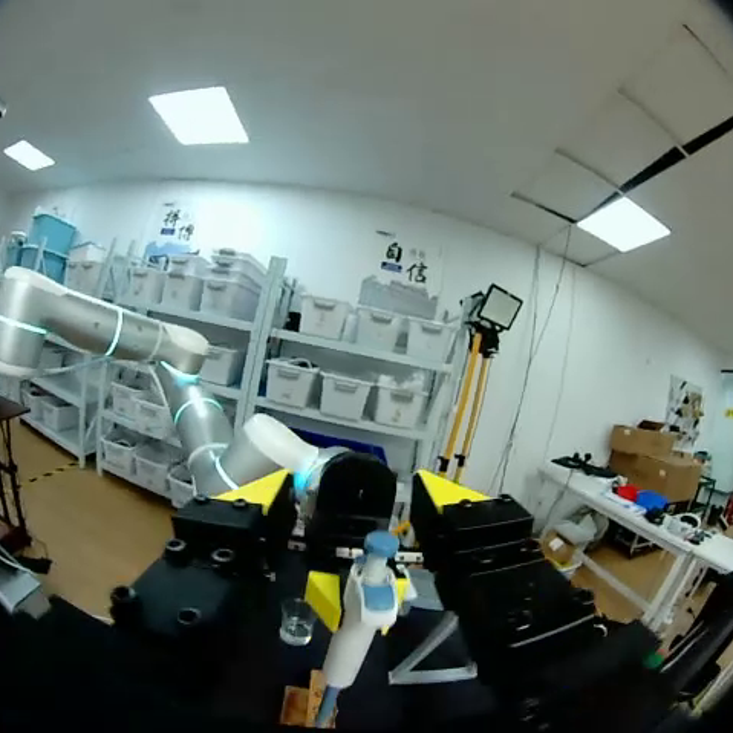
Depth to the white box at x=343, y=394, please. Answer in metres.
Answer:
Looks like 1.781m.
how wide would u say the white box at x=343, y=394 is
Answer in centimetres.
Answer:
24.7cm
